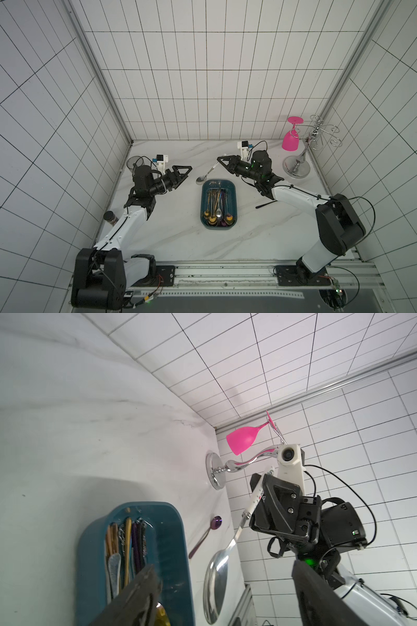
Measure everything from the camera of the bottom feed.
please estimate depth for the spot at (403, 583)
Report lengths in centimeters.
About 55.1 cm.
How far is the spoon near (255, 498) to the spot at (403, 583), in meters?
About 0.787 m.
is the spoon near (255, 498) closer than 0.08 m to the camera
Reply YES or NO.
NO.
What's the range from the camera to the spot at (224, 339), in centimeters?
About 45.0 cm.
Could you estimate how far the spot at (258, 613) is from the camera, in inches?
About 29.4 in.
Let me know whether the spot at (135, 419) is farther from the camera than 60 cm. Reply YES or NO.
NO.
